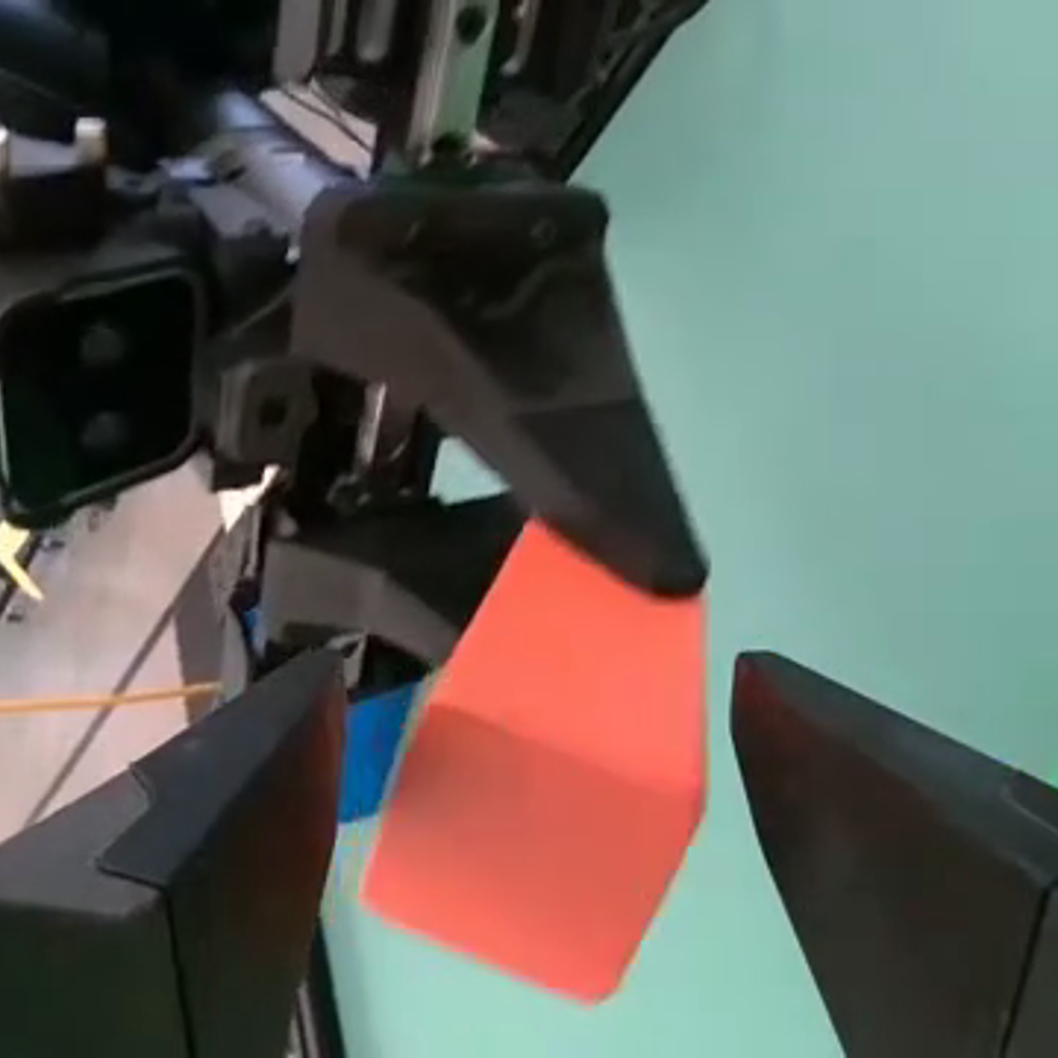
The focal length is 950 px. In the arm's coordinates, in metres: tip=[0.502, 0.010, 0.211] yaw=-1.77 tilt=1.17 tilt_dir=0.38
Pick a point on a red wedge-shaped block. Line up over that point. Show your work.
Red wedge-shaped block: pixel (548, 794)
Spot straight below the gripper: (547, 704)
Offset right in the picture ≈ 0.007 m
Offset up in the picture ≈ -0.013 m
Picture right, in the arm's axes = (cos(yaw), sin(yaw)) = (cos(-1.77), sin(-1.77)) = (-0.198, -0.980)
Picture up, in the arm's axes = (-sin(yaw), cos(yaw)) = (0.980, -0.198)
Move = offset right × picture right + offset up × picture up = 0.007 × (-0.198, -0.980) + (-0.013) × (0.980, -0.198) = (-0.014, -0.004) m
Goal = tip + move = (0.502, 0.010) + (-0.014, -0.004) = (0.488, 0.006) m
Distance to move = √((-0.014)² + (-0.004)²) = 0.015 m
Lined up to begin with (within 0.02 m)? 0.015 < 0.02, so yes
